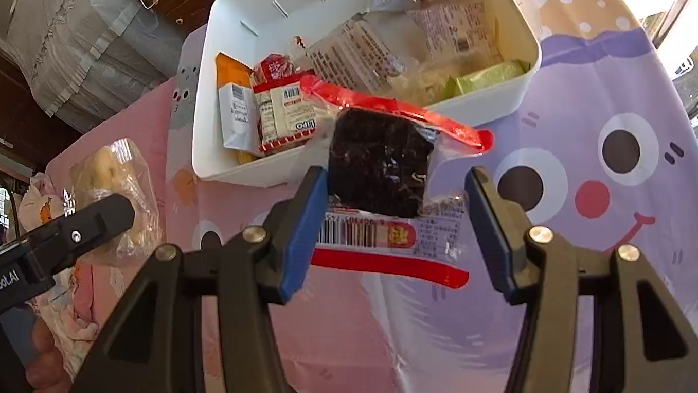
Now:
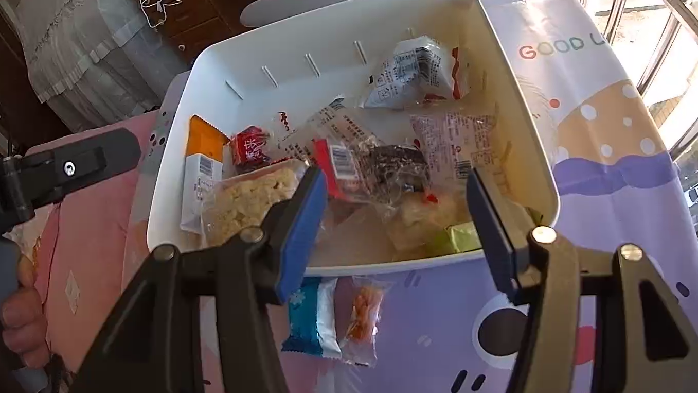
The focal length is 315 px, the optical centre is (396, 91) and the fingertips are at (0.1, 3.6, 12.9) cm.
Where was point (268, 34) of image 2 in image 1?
out of view
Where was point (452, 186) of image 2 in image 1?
[454, 56]
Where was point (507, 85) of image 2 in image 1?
out of view
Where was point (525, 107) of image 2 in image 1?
out of view
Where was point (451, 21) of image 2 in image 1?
out of view
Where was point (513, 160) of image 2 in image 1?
[502, 34]
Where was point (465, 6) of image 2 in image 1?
out of view
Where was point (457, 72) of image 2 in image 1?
out of view
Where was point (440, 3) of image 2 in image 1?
out of view
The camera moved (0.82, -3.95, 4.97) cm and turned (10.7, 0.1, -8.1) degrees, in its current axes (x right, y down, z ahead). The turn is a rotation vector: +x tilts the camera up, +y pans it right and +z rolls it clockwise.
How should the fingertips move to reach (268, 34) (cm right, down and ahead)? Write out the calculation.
In image 1: out of view, so can't triangulate
Depth by eye: about 32.1 cm
Right of the camera: about -14.0 cm
Down from the camera: about -6.3 cm
From the fingertips = (right, down, depth) - fingertips = (-14.0, -6.3, 32.1) - (0.1, 3.6, 12.9) = (-14.1, -9.9, 19.2) cm
Would closing now pinch that exact spot? no
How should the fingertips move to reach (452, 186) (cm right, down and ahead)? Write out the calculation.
In image 1: (454, 56)
Lens distortion: small
Corrected for the turn = (454, 56) rotated by (-10.7, -0.1, 8.1) degrees = (454, 123)
Disparity in y = 123 - 186 = -63 px
Pixels from centre = 123 - 91 = 32 px
Depth = (focal length * move down - pixels from centre * move ahead) / disparity = (315 * (-3.95) - 32 * 4.97) / (-63) = (-1244.25 - 159.04) / (-63) = -1403.29 / (-63) = 22.3 cm
Right of the camera: about 4.1 cm
Down from the camera: about 7.0 cm
From the fingertips = (right, down, depth) - fingertips = (4.1, 7.0, 22.3) - (0.1, 3.6, 12.9) = (4.0, 3.4, 9.4) cm
Would closing now pinch that exact spot? no
